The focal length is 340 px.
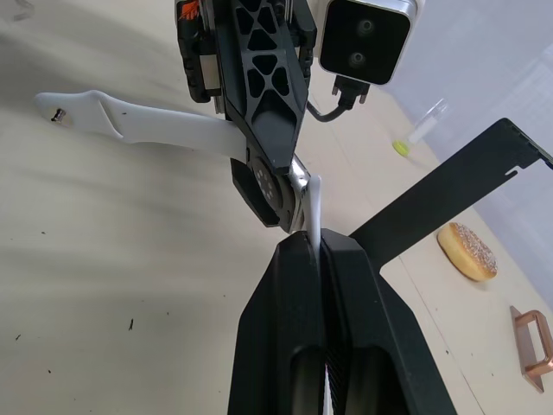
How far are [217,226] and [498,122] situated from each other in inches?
7.74

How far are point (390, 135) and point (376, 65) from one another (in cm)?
52.5

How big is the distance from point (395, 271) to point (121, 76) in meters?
0.323

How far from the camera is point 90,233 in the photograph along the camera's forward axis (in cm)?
18.5

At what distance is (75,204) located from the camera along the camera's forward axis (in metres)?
0.190

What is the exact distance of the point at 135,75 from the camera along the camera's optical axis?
0.979ft

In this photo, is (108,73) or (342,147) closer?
(108,73)

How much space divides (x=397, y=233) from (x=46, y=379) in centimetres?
25.0

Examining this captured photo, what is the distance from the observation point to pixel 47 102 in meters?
0.113

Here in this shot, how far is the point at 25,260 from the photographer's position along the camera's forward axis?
6.22 inches

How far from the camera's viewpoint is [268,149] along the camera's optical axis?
0.360ft

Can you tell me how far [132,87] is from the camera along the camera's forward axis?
0.935 ft

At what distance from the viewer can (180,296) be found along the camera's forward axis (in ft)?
0.628

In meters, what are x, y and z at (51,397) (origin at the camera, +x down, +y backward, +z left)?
(0.076, -0.134, 0.089)

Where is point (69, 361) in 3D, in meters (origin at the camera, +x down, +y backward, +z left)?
(0.066, -0.144, 0.088)

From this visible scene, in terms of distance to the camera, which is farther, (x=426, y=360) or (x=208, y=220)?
(x=208, y=220)

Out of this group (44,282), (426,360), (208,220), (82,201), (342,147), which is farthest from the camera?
(342,147)

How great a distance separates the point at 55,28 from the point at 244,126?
0.262 meters

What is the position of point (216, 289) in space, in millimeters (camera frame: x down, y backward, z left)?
(51, -208, 36)

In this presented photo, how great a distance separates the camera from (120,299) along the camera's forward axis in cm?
17.2

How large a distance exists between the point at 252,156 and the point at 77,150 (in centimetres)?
15.1

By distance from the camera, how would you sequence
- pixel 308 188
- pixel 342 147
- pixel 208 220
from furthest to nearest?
pixel 342 147
pixel 208 220
pixel 308 188

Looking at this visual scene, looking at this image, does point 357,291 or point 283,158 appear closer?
point 357,291
